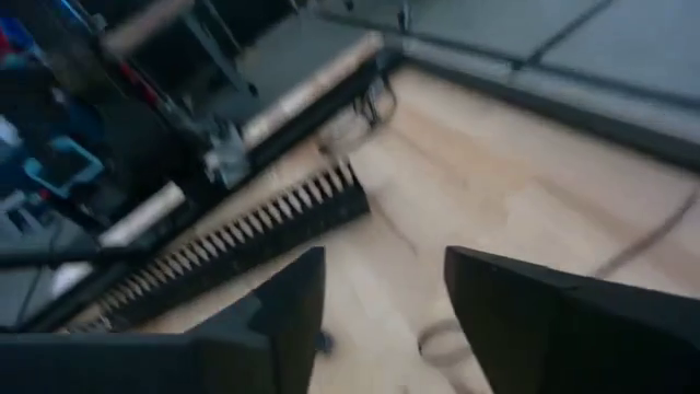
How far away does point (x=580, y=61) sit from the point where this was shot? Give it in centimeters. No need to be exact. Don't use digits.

One hundred sixty-one centimetres

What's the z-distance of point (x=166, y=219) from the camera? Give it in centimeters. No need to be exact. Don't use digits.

Fifty-six centimetres

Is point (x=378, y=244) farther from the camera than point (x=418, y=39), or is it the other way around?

Point (x=418, y=39)

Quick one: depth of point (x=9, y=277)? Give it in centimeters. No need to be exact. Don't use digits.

Two hundred thirty-eight centimetres

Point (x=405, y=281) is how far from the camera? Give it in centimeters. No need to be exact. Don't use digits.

Thirty-one centimetres

